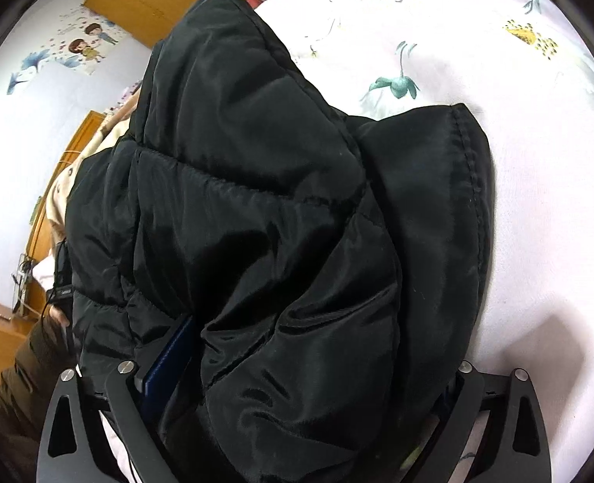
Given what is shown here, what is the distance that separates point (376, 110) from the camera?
13.8 centimetres

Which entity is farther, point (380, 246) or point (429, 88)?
point (429, 88)

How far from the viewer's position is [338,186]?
76 millimetres

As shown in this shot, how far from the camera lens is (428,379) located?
0.199ft

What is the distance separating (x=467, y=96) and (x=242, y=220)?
12.4cm

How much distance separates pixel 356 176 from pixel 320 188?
0.013 m

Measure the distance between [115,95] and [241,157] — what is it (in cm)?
224.2

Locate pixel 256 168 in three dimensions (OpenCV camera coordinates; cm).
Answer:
(-1.4, -2.6, 8.0)

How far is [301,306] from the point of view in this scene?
0.234 feet

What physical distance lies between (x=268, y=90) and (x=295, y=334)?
0.087m

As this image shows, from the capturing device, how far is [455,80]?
8.7 cm

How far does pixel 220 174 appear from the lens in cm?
8.5

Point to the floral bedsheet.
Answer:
[508,125]

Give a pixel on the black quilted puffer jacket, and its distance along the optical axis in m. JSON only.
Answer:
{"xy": [256, 230], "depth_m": 0.078}

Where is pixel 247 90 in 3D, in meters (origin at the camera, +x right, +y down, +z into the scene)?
(-0.019, -0.058, 0.078)

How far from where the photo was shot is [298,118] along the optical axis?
7.7 cm

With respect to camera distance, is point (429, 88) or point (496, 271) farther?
point (429, 88)

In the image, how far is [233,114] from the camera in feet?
0.258

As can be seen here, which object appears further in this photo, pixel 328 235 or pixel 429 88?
pixel 429 88
